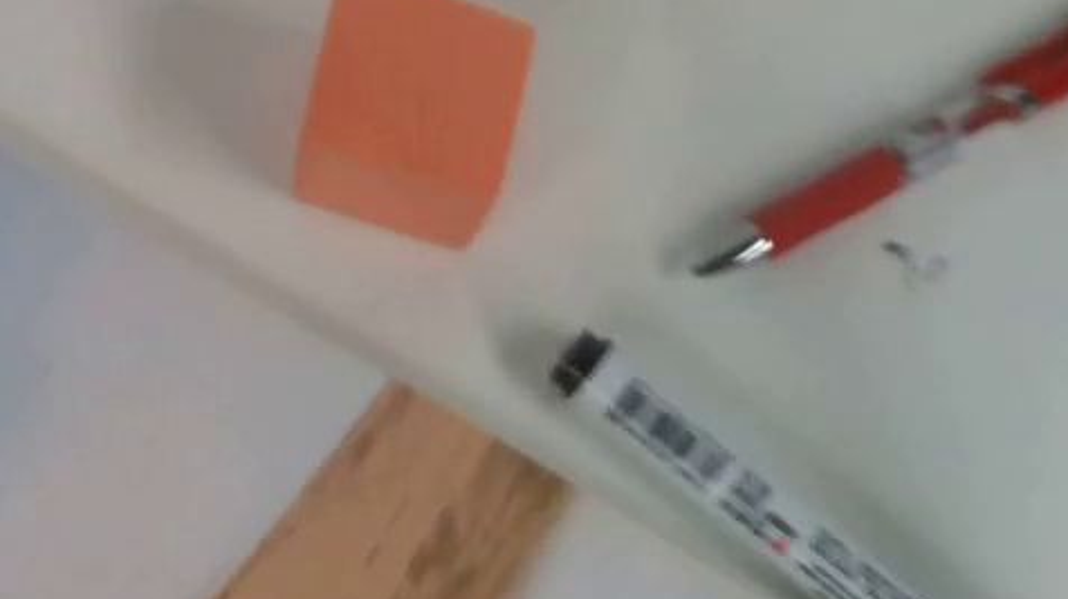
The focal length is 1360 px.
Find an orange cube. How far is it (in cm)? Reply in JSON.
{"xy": [420, 75], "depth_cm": 23.7}
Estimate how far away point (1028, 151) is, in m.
0.31
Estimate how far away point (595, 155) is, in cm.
27.4
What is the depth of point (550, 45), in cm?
27.6
